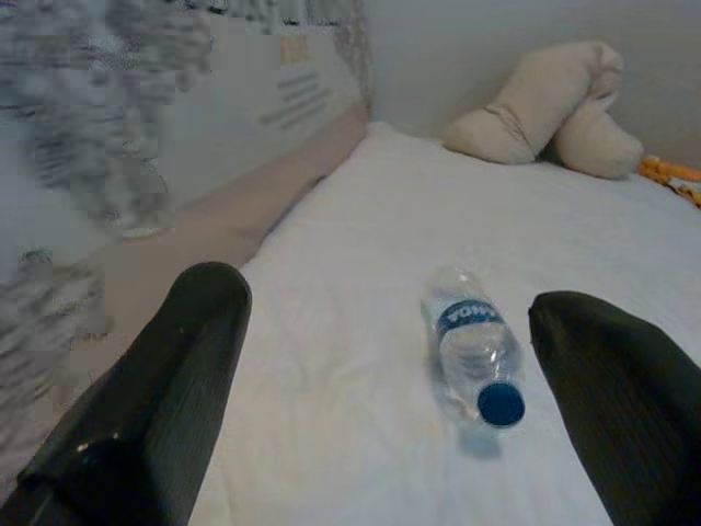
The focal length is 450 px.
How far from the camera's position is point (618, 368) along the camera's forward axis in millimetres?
72

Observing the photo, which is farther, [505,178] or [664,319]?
[505,178]

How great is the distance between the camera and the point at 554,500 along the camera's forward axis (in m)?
0.305

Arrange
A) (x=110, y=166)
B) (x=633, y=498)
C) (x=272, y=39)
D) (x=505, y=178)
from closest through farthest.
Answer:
(x=633, y=498) → (x=110, y=166) → (x=272, y=39) → (x=505, y=178)

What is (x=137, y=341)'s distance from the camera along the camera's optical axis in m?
0.070

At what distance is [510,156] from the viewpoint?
1085mm

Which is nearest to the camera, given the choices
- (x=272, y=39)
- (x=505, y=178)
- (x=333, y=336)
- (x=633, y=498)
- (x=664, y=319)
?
(x=633, y=498)

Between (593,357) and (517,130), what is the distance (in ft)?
3.705

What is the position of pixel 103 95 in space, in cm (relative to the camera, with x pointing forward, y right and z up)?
(34.8, -19.8, 13.4)

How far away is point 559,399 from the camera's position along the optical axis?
0.305ft

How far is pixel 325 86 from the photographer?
882 mm

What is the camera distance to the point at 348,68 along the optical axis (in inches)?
40.14

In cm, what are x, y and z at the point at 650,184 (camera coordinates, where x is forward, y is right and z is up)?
(110.8, 74.3, 20.3)

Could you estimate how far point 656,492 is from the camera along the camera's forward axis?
6.4 cm

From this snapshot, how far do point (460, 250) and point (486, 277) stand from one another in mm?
73

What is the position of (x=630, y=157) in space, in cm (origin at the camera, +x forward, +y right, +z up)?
(106.6, 66.7, 26.2)

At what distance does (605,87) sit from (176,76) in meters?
1.023

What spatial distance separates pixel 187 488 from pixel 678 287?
0.731 meters

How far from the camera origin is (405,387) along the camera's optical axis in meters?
0.373

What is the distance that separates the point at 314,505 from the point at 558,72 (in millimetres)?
1105

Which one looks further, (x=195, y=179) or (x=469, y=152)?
(x=469, y=152)

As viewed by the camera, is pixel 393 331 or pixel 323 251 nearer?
pixel 393 331

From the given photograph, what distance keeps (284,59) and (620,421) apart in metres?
0.733
